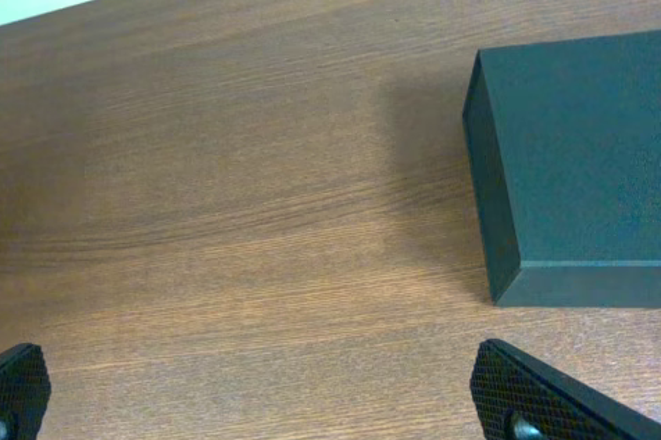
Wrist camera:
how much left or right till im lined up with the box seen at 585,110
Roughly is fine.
Right 22 cm
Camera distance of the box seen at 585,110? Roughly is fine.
31 cm
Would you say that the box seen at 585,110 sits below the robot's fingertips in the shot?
No
